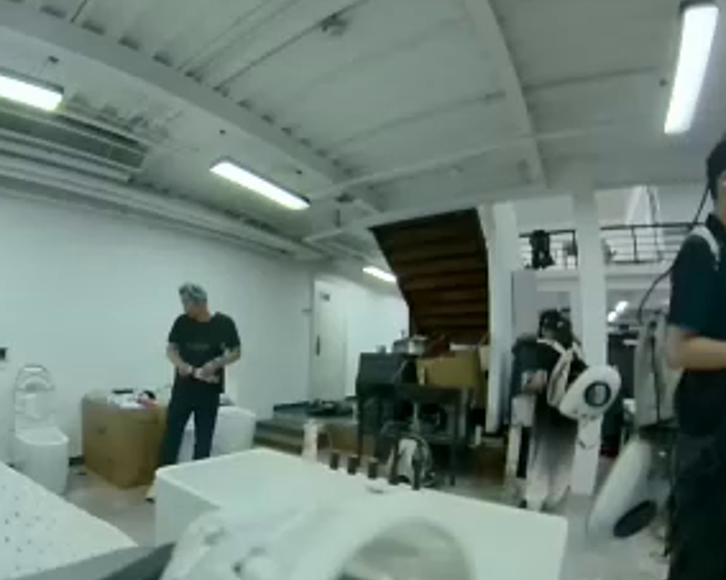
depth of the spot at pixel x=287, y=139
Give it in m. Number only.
3.257
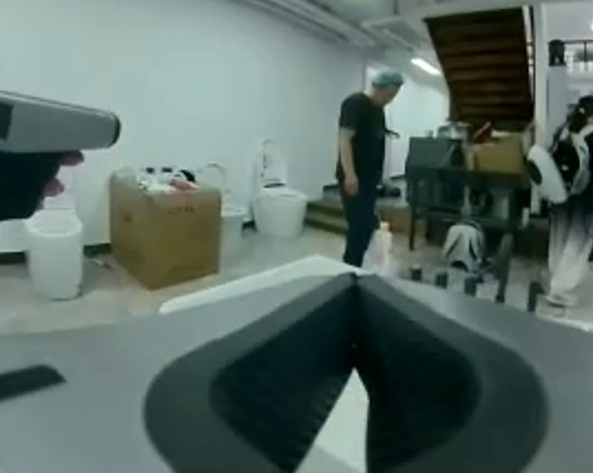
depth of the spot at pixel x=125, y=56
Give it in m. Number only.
2.527
